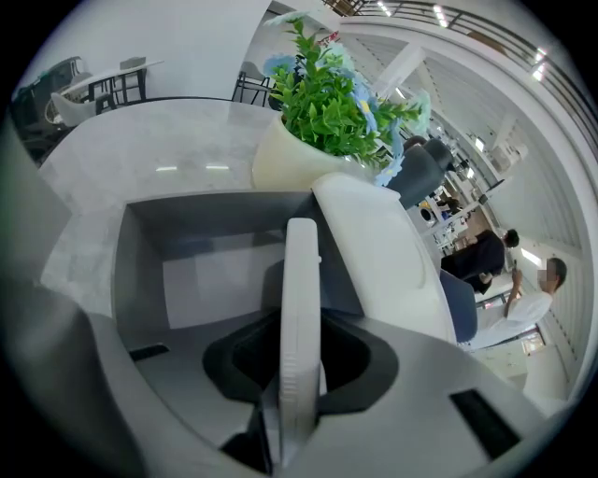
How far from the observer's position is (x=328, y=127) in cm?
10.3

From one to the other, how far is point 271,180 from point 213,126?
7.98 inches

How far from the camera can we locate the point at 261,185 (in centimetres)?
17.1

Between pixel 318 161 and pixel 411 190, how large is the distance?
35.4 centimetres

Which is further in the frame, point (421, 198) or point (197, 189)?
point (421, 198)

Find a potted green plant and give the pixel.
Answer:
(330, 105)

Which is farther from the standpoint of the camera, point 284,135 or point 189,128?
point 189,128

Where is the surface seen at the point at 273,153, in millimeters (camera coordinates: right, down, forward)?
(-32, -95, 140)

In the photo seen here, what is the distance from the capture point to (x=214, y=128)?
7.80 inches

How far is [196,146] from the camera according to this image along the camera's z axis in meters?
0.17

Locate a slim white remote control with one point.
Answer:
[302,279]

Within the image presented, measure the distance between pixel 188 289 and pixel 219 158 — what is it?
18.5cm

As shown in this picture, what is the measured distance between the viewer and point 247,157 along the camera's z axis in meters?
0.20

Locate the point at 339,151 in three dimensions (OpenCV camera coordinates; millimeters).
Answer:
(38, -91, 130)

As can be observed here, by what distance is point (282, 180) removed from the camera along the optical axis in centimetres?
15.4

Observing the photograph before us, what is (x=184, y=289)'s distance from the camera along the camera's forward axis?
0.10 metres

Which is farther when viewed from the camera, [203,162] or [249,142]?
[249,142]

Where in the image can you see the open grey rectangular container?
(140,265)

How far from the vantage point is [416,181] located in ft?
1.00
